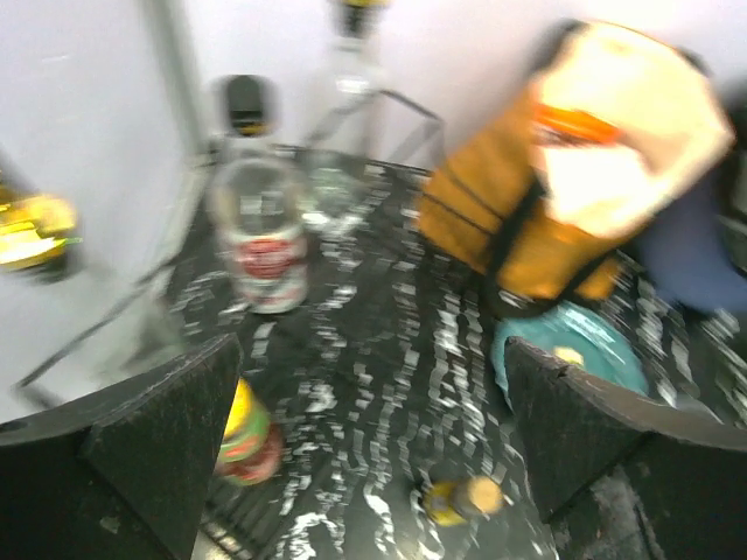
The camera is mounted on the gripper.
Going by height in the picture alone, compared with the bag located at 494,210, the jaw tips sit lower.
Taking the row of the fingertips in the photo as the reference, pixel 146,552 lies below it.
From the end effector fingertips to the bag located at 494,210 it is 42 cm.
